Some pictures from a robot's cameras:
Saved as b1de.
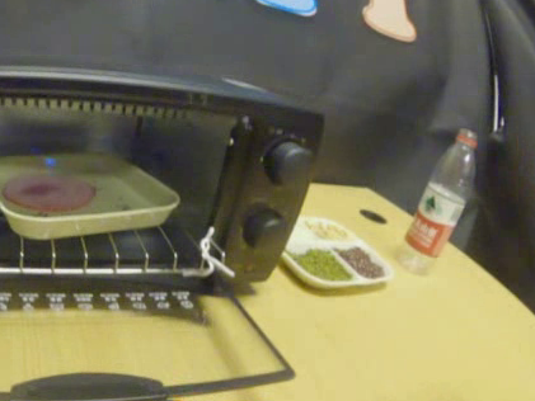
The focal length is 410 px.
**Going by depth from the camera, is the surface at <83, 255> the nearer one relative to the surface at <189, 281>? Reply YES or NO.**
YES.

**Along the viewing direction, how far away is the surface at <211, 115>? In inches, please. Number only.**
11.6

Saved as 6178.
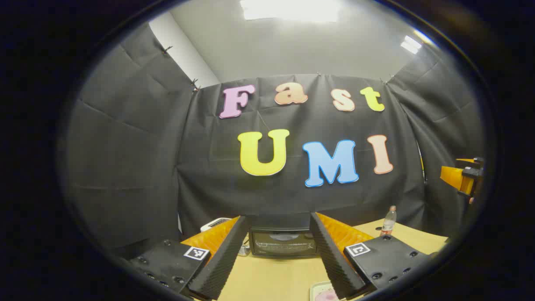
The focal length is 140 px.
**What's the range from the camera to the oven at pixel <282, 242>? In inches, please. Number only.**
18.6

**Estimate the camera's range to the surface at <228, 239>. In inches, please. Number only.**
3.5

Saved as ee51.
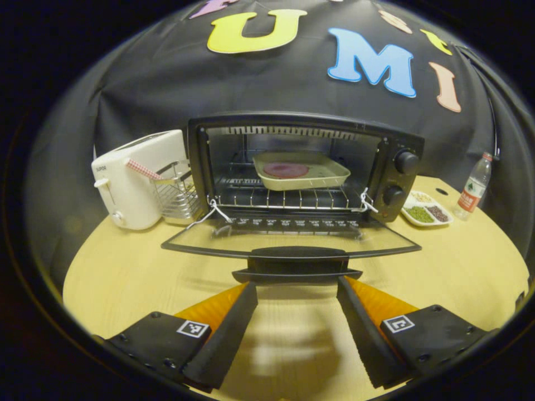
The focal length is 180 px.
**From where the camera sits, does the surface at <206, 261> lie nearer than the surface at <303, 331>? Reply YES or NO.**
NO.

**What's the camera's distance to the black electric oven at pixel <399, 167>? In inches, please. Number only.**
8.2

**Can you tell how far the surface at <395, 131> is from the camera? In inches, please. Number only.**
7.3

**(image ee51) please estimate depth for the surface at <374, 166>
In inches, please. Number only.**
9.1

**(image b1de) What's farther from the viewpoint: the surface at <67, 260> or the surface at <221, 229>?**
surface at <221, 229>

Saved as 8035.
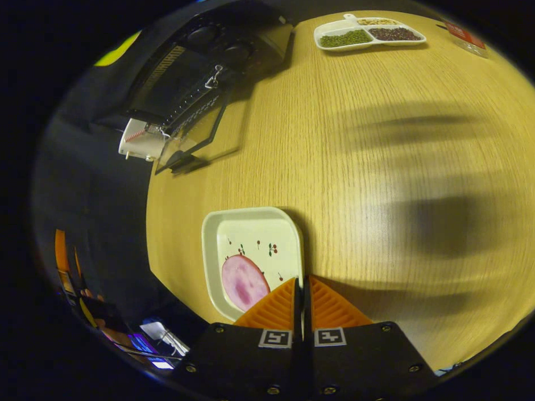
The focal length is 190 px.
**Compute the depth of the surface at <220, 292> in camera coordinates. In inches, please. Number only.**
7.9

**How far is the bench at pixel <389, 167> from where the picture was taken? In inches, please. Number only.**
4.4

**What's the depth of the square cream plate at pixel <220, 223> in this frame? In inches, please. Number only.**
8.5

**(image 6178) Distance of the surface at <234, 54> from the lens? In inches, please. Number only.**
85.3

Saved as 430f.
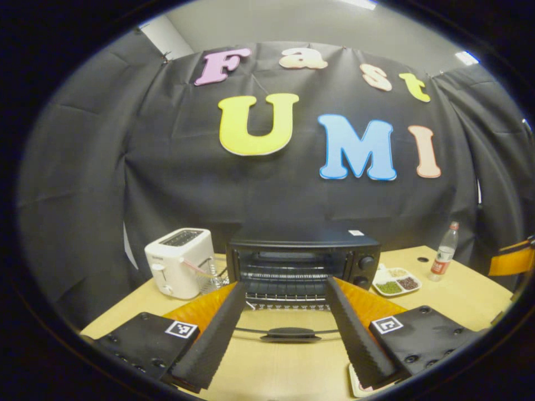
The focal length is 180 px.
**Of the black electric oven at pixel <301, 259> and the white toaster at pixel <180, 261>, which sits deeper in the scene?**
black electric oven

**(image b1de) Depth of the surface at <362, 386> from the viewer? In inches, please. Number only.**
13.2

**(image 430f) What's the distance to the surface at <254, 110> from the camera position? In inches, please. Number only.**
28.0

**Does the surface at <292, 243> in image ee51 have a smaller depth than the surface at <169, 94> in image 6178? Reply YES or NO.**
YES.

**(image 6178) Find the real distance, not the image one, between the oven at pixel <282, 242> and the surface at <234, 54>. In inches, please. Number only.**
128.2

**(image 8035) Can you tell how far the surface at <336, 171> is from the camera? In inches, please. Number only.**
5.5

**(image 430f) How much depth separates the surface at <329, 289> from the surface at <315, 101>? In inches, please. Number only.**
21.7

